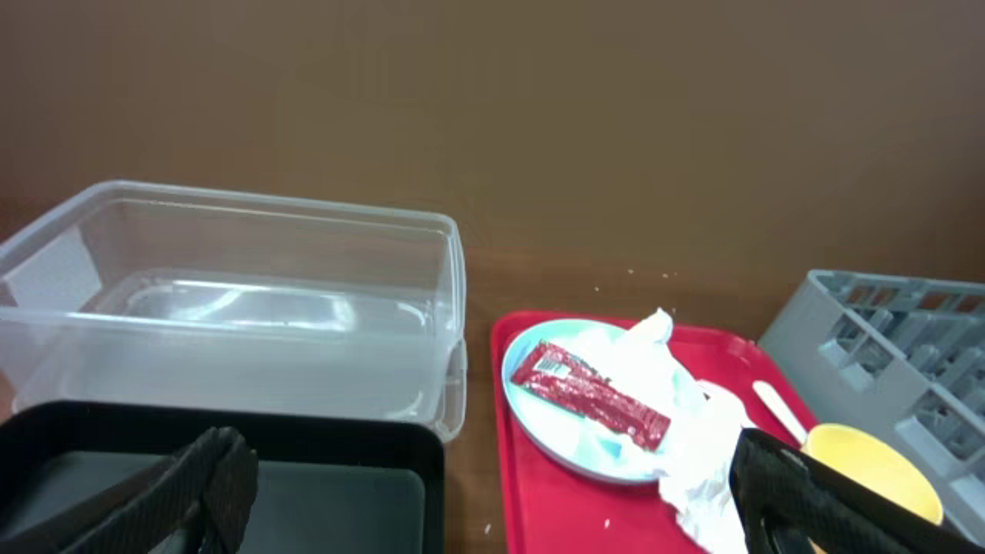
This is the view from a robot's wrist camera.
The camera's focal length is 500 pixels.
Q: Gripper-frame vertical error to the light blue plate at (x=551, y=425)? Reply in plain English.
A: It's 21.9 centimetres down.
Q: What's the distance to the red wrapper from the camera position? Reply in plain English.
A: 43.6 centimetres.
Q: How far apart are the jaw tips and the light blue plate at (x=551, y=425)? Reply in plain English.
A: The light blue plate is 33.4 centimetres away.
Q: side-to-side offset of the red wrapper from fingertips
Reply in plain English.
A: Looks like 5.5 centimetres right.
